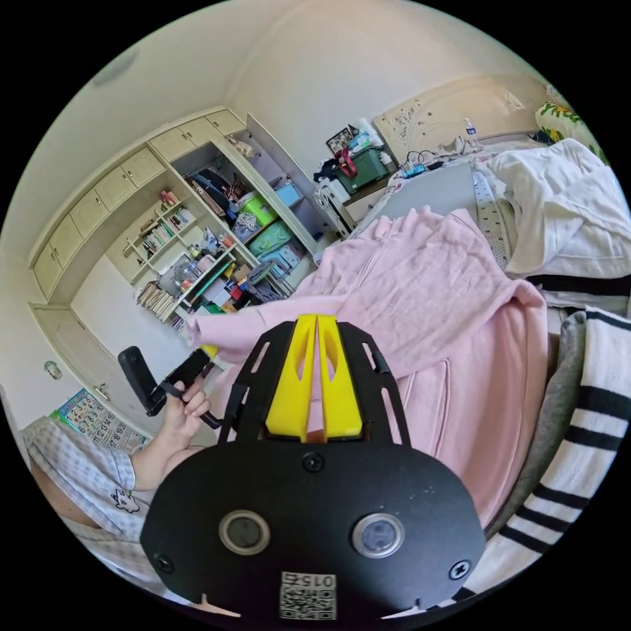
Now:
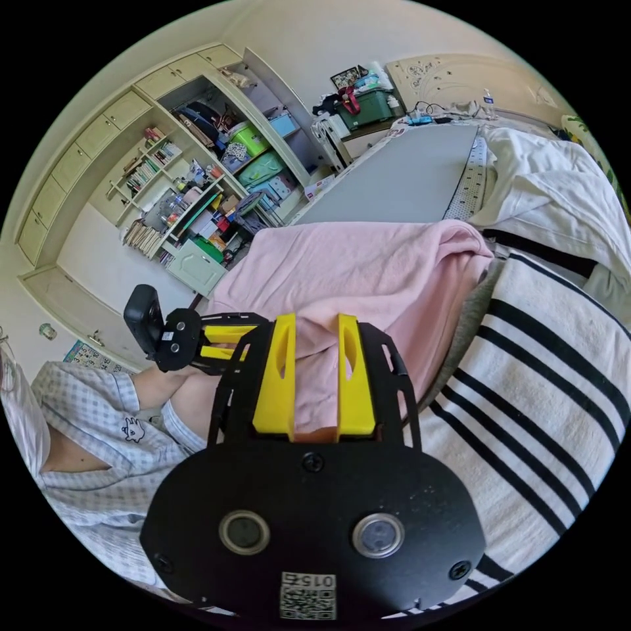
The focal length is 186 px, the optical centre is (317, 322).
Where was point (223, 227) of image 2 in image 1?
[236, 295]
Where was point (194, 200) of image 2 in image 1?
[207, 268]
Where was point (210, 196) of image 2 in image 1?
[222, 265]
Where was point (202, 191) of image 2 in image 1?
[215, 259]
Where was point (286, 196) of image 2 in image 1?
[296, 265]
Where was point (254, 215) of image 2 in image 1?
[266, 283]
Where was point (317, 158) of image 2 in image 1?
[322, 225]
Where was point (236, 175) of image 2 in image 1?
[248, 244]
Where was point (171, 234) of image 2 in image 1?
[184, 300]
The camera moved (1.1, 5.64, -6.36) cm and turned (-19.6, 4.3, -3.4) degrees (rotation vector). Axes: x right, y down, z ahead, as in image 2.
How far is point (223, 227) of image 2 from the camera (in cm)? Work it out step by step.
In image 1: (236, 295)
Lens distortion: too large to triangulate
Depth ≈ 213.4 cm
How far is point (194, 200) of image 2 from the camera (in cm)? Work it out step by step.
In image 1: (207, 268)
Lens distortion: too large to triangulate
Depth ≈ 156.7 cm
